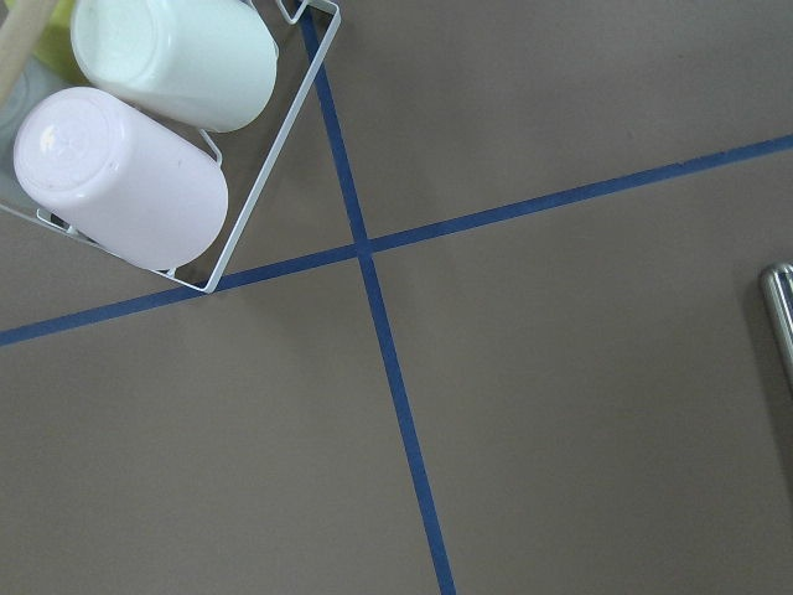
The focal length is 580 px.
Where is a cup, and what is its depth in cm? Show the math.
Pixel: (119, 176)
Edge pixels: (83, 233), (157, 123)
Size in pixels = sqrt((157 - 83)^2 + (233 - 123)^2) = 133 px
Physical size ≈ 6.3 cm
Depth = focal length * physical size / size in pixels = 580 * 6.3 / 133 = 27.5 cm
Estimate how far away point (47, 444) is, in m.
0.400
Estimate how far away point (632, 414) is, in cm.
39.3
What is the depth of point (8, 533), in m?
0.394
